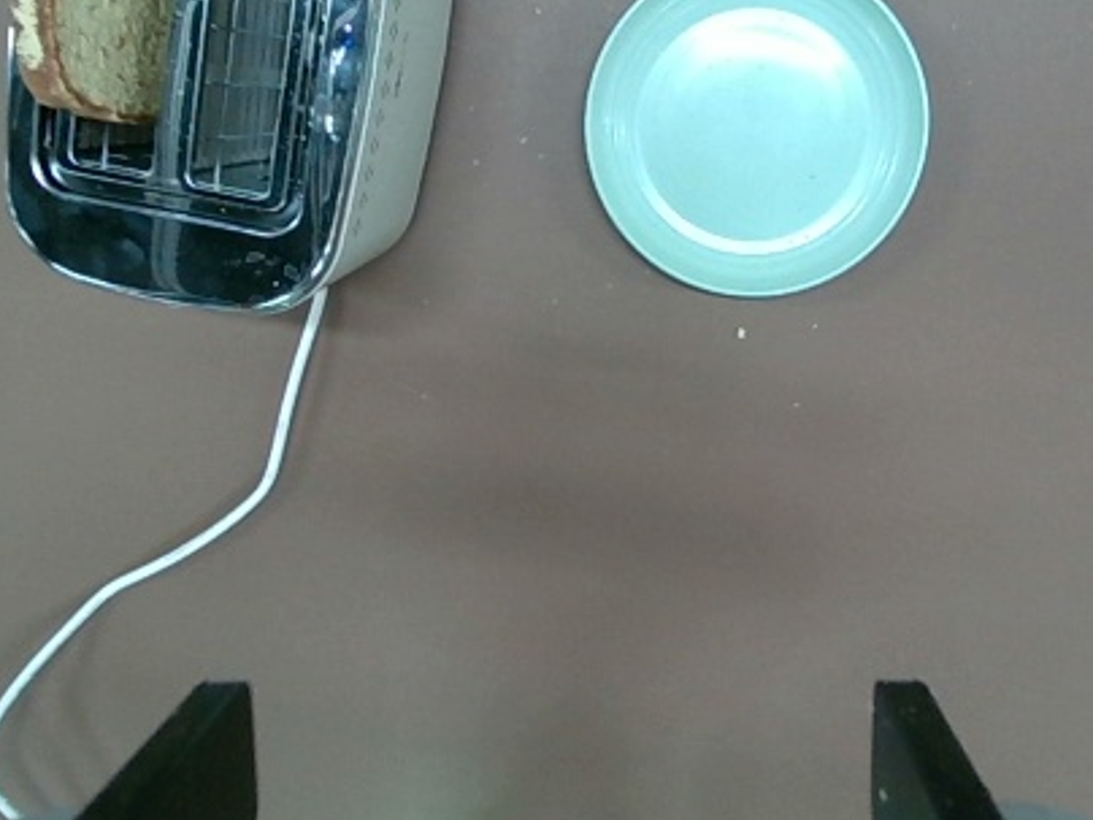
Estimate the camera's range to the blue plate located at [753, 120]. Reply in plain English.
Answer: Looks like 0.62 m.
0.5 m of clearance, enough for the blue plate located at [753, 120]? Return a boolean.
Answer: true
